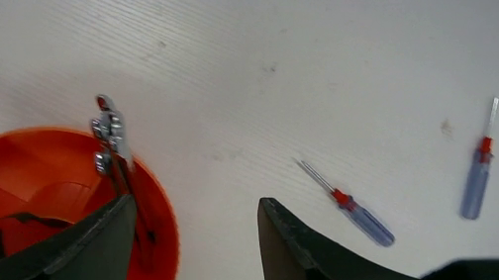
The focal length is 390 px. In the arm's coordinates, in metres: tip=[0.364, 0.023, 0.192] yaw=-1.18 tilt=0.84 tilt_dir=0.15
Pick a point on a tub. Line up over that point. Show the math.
Tub: pixel (16, 174)
Where the gripper would land: (149, 164)
Error right in the image ≈ -0.096 m
Error up in the image ≈ -0.003 m
Image right, in the arm's axes = (cos(yaw), sin(yaw)) = (cos(-1.18), sin(-1.18)) = (0.381, -0.925)
Image up, in the arm's axes = (-sin(yaw), cos(yaw)) = (0.925, 0.381)
Move = error right × image right + error up × image up = -0.096 × (0.381, -0.925) + (-0.003) × (0.925, 0.381) = (-0.039, 0.088) m
Target = tip + move = (0.364, 0.023) + (-0.039, 0.088) = (0.325, 0.111) m
Length of the move = √((-0.039)² + 0.088²) = 0.096 m
Lined up already (within 0.02 m)? 0.096 ≥ 0.02, so no
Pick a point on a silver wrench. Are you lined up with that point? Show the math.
Silver wrench: pixel (109, 136)
Where the gripper would land: (149, 164)
Error right in the image ≈ -0.032 m
Error up in the image ≈ 0.025 m
Image right, in the arm's axes = (cos(yaw), sin(yaw)) = (cos(-1.18), sin(-1.18)) = (0.381, -0.925)
Image up, in the arm's axes = (-sin(yaw), cos(yaw)) = (0.925, 0.381)
Move = error right × image right + error up × image up = -0.032 × (0.381, -0.925) + 0.025 × (0.925, 0.381) = (0.011, 0.039) m
Target = tip + move = (0.364, 0.023) + (0.011, 0.039) = (0.375, 0.062) m
Length of the move = √(0.011² + 0.039²) = 0.041 m
Lined up (within 0.02 m)? 0.041 ≥ 0.02, so no
